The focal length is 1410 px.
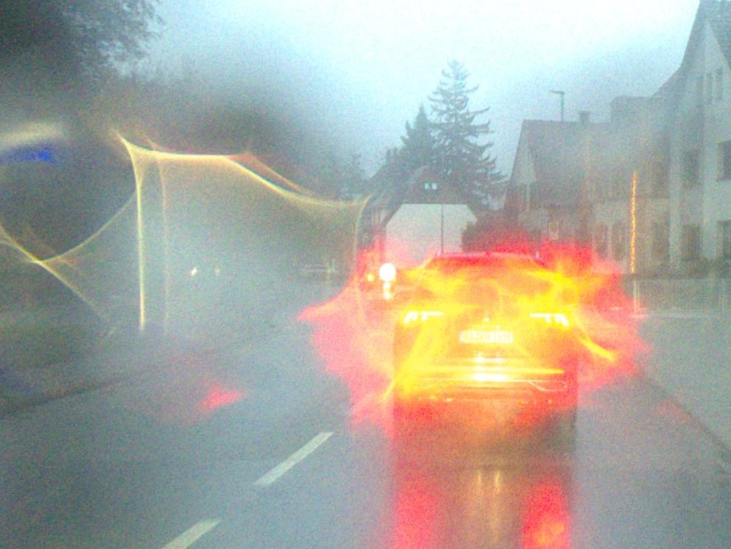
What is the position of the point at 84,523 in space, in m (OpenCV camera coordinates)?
(-1.65, 1.40, 8.61)

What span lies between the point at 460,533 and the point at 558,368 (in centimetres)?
167

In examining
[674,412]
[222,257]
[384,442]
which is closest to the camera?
[384,442]

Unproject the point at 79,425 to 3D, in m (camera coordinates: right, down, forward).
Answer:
(-2.71, 1.37, 13.89)

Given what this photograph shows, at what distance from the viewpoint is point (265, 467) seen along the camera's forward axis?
34.4 feet

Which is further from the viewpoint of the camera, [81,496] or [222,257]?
[222,257]

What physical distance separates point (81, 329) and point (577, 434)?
1700 centimetres

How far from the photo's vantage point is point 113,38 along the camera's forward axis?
68.1 feet

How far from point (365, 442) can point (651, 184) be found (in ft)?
178

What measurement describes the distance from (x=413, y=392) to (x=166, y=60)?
1322cm

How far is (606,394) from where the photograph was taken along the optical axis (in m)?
12.6

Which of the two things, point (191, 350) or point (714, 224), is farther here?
point (714, 224)

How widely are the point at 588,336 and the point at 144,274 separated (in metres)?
44.7

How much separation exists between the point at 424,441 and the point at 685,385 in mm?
5992

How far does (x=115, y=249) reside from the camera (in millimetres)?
56335

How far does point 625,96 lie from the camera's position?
221ft

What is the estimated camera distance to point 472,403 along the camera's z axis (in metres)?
12.7

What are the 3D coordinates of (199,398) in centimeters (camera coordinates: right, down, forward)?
(-195, 140, 1708)

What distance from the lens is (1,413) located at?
51.3 feet

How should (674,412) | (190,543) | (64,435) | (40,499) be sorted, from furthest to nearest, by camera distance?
(674,412), (64,435), (40,499), (190,543)

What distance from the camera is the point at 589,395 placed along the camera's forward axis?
41.6 ft

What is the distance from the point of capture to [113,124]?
2143cm
